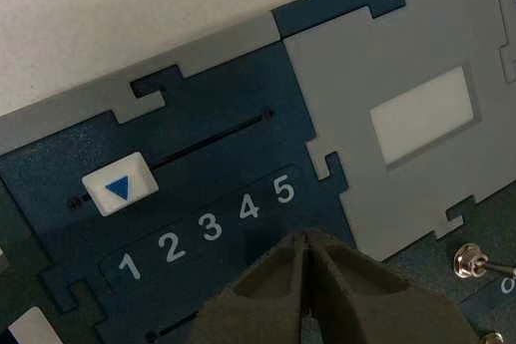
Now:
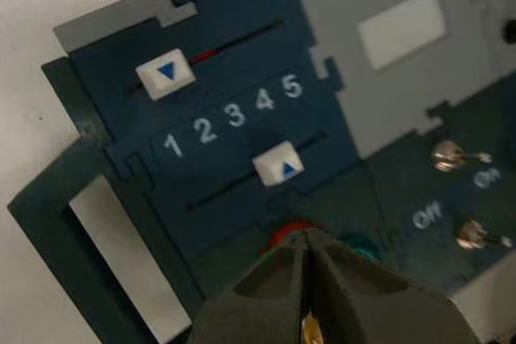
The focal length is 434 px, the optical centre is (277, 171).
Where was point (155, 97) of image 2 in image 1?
[106, 210]
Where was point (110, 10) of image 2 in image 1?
[50, 104]
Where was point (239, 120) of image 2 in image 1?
[215, 232]
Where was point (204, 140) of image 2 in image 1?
[170, 258]
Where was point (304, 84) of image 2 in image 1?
[299, 186]
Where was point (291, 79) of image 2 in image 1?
[283, 180]
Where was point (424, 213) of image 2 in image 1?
hidden
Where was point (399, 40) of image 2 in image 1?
[418, 129]
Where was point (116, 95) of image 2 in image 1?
[56, 209]
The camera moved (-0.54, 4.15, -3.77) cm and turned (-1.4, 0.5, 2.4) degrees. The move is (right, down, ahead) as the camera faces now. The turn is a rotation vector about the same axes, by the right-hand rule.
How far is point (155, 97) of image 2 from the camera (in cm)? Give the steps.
In image 1: (106, 210)
Lens distortion: small
Corrected for the turn = (106, 210) rotated by (1.4, -0.5, -2.4) degrees = (104, 207)
Parallax in y = 207 - 97 = 110 px
Pixels from centre = 207 - 171 = 36 px
Depth = (focal length · move down - pixels from centre · move ahead) / parallax = (434 · 4.15 - 36 · (-3.77)) / 110 = (1801.1 - (-135.72)) / 110 = 1936.82 / 110 = 17.6 cm
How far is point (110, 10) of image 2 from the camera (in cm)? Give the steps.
In image 1: (50, 104)
Lens distortion: small
Corrected for the turn = (50, 104) rotated by (1.4, -0.5, -2.4) degrees = (41, 103)
Parallax in y = 103 - 10 = 93 px
Pixels from centre = 103 - 171 = -68 px
Depth = (focal length · move down - pixels from centre · move ahead) / parallax = (434 · 4.15 - (-68) · (-3.77)) / 93 = (1801.1 - 256.36) / 93 = 1544.74 / 93 = 16.6 cm
